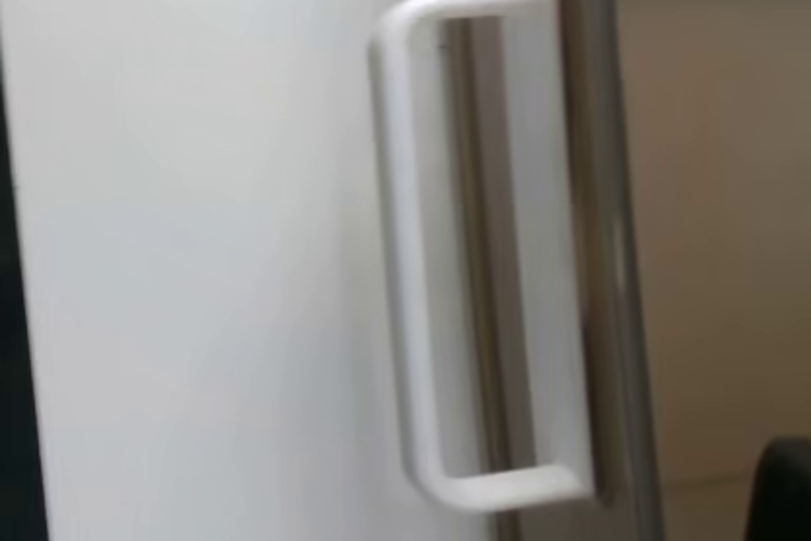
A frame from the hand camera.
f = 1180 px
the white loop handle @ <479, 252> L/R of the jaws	right
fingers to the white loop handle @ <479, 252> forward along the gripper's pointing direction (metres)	0.149
